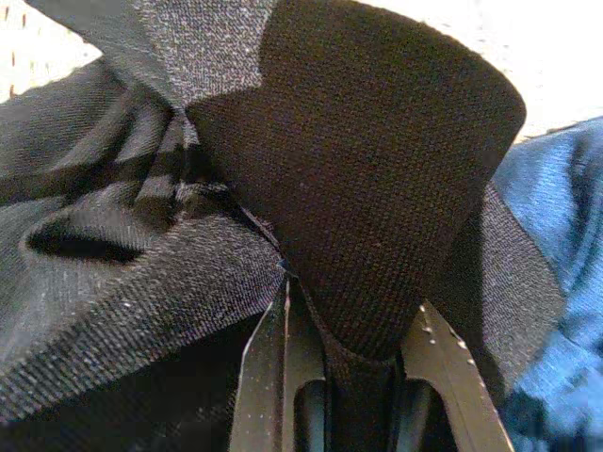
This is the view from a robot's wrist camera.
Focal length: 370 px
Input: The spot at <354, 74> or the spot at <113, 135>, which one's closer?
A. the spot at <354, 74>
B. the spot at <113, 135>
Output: A.
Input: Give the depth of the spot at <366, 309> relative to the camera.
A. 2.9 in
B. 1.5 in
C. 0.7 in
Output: A.
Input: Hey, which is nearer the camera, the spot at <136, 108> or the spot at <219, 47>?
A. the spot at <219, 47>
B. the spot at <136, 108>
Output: A.
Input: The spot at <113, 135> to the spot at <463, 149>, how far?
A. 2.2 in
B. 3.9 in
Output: B.
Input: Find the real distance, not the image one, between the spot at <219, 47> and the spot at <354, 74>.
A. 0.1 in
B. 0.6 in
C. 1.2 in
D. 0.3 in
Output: C.
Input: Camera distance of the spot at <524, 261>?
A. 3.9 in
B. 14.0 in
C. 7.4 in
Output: A.
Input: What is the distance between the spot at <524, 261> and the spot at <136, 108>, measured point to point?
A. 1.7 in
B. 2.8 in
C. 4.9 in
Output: C.
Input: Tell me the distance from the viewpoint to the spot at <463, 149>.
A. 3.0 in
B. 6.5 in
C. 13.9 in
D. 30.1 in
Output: A.
